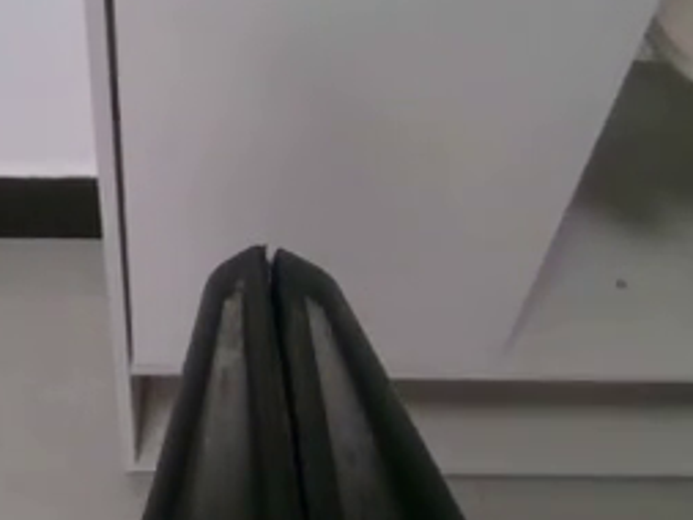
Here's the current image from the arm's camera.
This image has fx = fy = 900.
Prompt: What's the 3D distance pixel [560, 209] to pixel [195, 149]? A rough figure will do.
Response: 18 cm

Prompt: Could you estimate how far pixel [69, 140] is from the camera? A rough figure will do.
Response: 68 cm

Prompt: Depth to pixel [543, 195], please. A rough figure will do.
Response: 46 cm

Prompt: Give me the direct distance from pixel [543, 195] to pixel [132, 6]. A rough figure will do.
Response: 22 cm

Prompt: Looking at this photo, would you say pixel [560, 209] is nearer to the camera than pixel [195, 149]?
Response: no

